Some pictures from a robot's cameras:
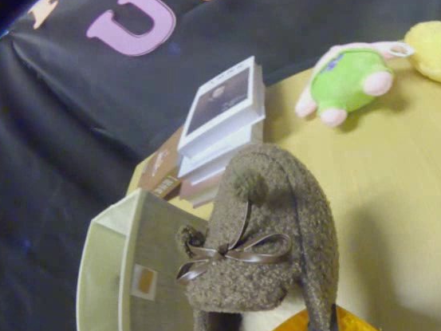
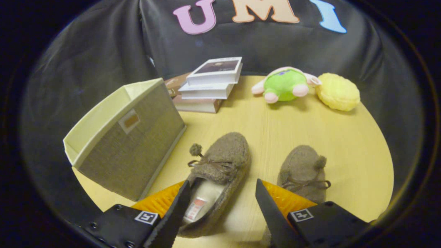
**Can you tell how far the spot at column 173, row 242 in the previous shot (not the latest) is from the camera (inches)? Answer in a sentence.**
From the lens, the spot at column 173, row 242 in the previous shot (not the latest) is about 13.4 in away.

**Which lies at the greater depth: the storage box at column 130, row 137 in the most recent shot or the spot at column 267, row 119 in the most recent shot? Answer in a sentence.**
Of the storage box at column 130, row 137 in the most recent shot and the spot at column 267, row 119 in the most recent shot, the one sitting further away is the spot at column 267, row 119 in the most recent shot.

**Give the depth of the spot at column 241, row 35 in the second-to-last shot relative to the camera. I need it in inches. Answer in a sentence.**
The camera is separated from the spot at column 241, row 35 in the second-to-last shot by 28.7 in.

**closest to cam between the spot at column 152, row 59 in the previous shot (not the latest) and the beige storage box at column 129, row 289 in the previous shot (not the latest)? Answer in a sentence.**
Comparing how far the spot at column 152, row 59 in the previous shot (not the latest) and the beige storage box at column 129, row 289 in the previous shot (not the latest) are from the camera, the nearer is the beige storage box at column 129, row 289 in the previous shot (not the latest).

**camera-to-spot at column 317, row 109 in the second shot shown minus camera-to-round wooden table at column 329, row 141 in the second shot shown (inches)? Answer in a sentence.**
The camera's distance to the spot at column 317, row 109 in the second shot shown is greater than its distance to the round wooden table at column 329, row 141 in the second shot shown by 3.7 in.

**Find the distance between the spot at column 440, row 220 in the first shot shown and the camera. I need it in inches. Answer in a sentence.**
From where the picture was taken, the spot at column 440, row 220 in the first shot shown is about 8.3 in away.

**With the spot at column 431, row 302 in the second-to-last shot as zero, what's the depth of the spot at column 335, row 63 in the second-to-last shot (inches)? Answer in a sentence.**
Compared with the spot at column 431, row 302 in the second-to-last shot, the spot at column 335, row 63 in the second-to-last shot is farther from the lens by 7.5 in.

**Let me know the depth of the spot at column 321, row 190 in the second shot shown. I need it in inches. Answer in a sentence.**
From the lens, the spot at column 321, row 190 in the second shot shown is about 5.2 in away.

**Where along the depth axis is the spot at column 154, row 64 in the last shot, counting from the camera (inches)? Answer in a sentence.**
The estimated depth of the spot at column 154, row 64 in the last shot from the camera is 36.1 in.

